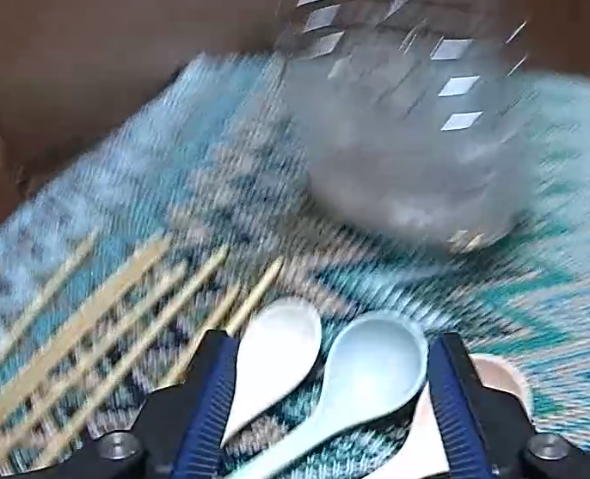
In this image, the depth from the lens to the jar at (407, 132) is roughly 26.2 cm.
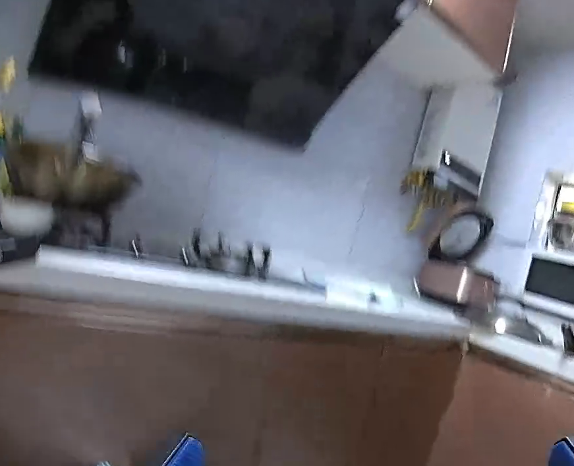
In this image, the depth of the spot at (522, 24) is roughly 152.0 cm.
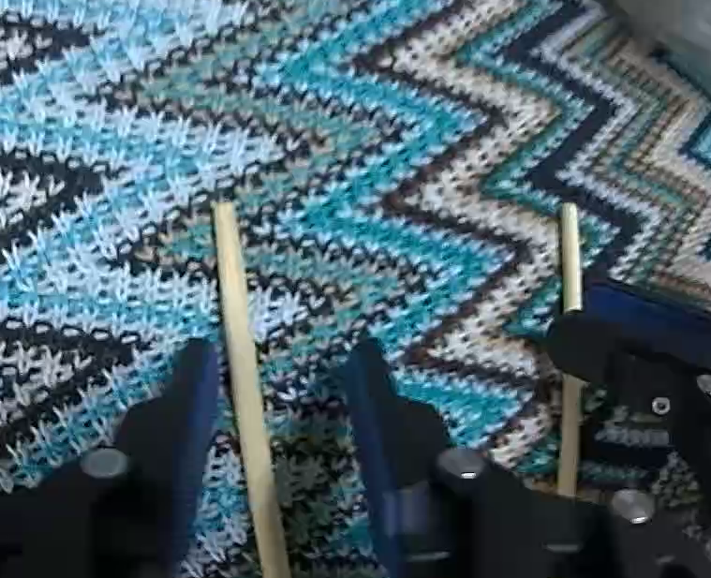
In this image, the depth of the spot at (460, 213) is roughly 15.7 cm.
